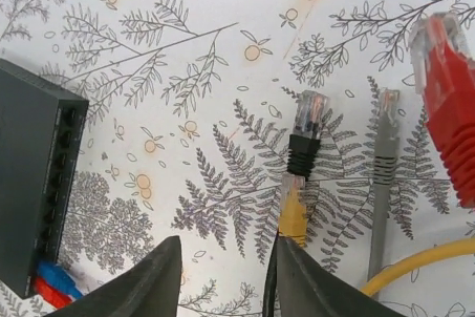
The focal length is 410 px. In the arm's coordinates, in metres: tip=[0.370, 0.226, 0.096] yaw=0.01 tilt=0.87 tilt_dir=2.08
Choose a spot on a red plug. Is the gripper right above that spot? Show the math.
Red plug: pixel (466, 124)
Going straight down, the gripper lands at: (291, 219)
Gap right in the image ≈ 0.072 m
Gap up in the image ≈ 0.043 m
Image right, in the arm's axes = (cos(yaw), sin(yaw)) = (cos(0.01), sin(0.01)) = (1.000, 0.010)
Image up, in the arm's axes = (-sin(yaw), cos(yaw)) = (-0.010, 1.000)
Move = gap right × image right + gap up × image up = 0.072 × (1.000, 0.010) + 0.043 × (-0.010, 1.000) = (0.072, 0.044) m
New position = tip + move = (0.370, 0.226) + (0.072, 0.044) = (0.442, 0.270) m
Distance to move = √(0.072² + 0.044²) = 0.084 m
Lined up (within 0.02 m)? 0.084 ≥ 0.02, so no
